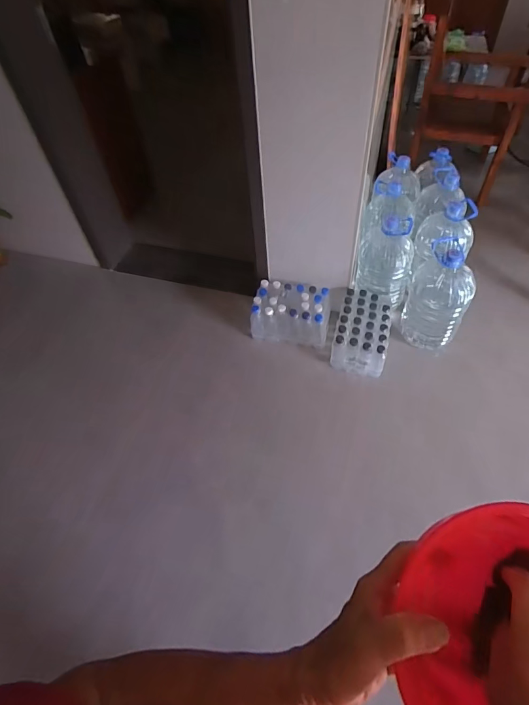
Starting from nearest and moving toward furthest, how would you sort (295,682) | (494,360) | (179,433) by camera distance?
(295,682) < (179,433) < (494,360)

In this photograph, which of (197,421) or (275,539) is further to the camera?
(197,421)

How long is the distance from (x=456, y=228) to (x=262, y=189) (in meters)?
0.80

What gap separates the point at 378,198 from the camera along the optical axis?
5.404 ft

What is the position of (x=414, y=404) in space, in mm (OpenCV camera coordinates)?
(656, 219, 1663)

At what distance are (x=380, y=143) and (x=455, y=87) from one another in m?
0.53

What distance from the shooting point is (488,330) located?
1.66 meters

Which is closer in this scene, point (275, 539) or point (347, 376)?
point (275, 539)

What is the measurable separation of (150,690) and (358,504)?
109.6 centimetres

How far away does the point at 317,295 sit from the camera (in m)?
1.65

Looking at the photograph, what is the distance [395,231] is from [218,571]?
1340 millimetres

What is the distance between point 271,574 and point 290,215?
1.25 m

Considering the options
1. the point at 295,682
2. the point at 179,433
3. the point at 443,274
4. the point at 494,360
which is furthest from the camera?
the point at 494,360

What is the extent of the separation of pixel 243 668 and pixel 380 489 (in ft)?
3.58

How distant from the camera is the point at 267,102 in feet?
3.80

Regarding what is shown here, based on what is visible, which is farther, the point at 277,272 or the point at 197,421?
the point at 277,272

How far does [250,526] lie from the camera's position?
1.35 m

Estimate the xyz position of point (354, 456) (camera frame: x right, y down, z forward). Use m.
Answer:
(0.321, 0.359, 1.392)

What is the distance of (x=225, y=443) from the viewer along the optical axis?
1.46m

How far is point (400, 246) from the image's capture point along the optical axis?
4.948 ft

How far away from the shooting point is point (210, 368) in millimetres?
1575

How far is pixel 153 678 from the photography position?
1.088 feet

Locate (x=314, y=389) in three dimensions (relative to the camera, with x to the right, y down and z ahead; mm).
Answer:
(204, 138, 1562)
